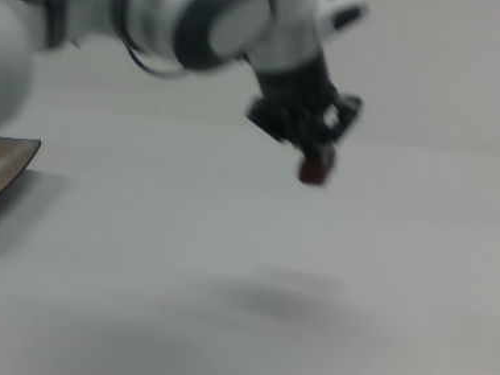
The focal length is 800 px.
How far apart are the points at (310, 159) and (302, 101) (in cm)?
11.8
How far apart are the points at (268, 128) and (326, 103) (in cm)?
8.4
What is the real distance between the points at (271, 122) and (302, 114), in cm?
5.5
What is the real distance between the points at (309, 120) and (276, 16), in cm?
15.9
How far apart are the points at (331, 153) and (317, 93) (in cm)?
11.7
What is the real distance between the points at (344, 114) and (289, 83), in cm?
8.6
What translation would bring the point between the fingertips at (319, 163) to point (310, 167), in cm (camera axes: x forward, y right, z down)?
-0.5, -1.2, 0.5
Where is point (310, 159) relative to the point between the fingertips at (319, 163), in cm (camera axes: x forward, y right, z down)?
-1.4, -1.4, -0.5
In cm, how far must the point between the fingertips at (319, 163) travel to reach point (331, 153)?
2.4
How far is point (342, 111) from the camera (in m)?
0.862
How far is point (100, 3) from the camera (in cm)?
76.5
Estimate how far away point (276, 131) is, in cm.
91.4
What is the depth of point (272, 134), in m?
0.919
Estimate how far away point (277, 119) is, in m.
0.921
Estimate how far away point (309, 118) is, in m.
0.867
